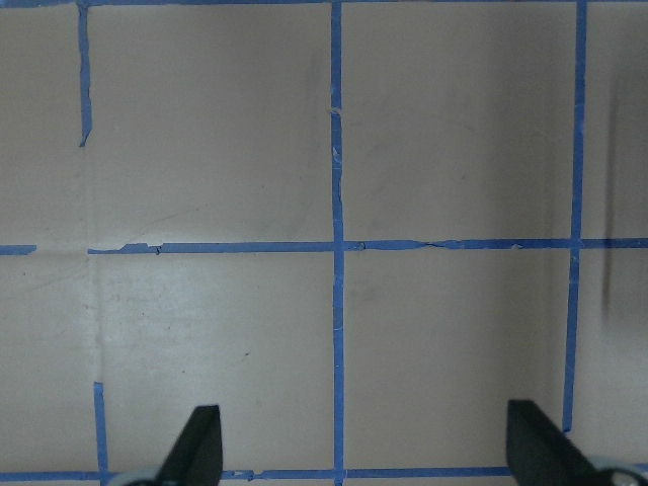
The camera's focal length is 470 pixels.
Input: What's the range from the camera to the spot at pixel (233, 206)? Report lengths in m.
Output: The spot at pixel (233, 206) sits about 0.461 m away.
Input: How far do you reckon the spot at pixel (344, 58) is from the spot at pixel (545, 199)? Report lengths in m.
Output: My estimate is 0.239 m.
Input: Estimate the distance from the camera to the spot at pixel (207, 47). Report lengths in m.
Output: Looks like 0.449 m.
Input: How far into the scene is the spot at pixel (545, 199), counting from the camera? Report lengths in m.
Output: About 0.462 m.
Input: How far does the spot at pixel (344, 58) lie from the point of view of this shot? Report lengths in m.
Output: The camera is 0.451 m from the spot at pixel (344, 58).
